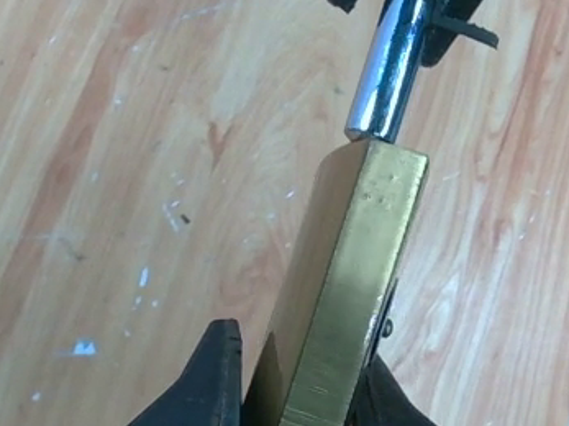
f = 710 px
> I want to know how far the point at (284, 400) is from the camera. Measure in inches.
3.6 in
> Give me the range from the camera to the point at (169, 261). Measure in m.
0.330 m
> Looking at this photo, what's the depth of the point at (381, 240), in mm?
93 mm
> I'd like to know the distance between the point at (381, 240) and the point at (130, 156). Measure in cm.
26.7 cm
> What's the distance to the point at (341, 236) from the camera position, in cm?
9.3 cm
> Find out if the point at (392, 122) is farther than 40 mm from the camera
Yep
